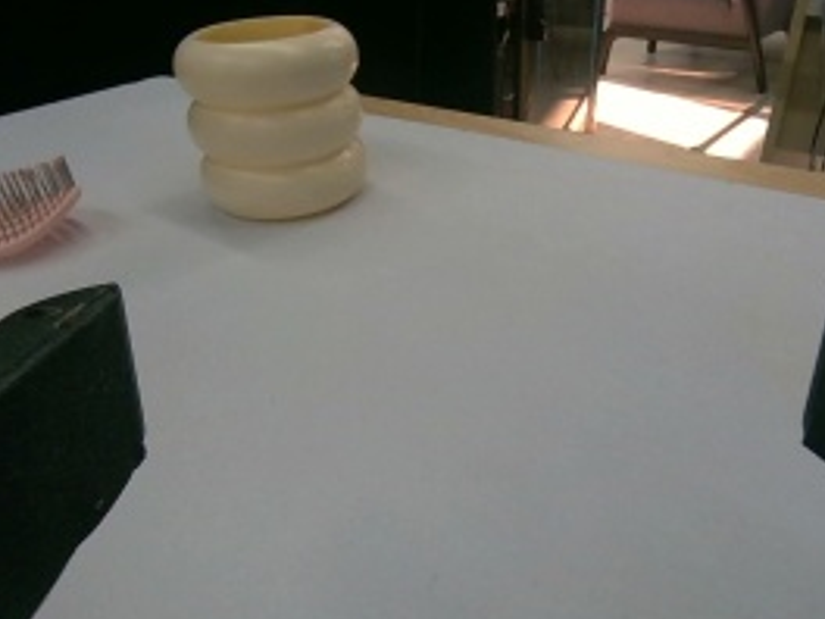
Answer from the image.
how wide would u say the cup at (270, 117) is
Report lengths in centimeters. A rough figure will do. Just the number. Answer: 10
Depth estimate for the cup at (270, 117), please. Report lengths in centimeters. A rough figure will do. Just the number. Answer: 37
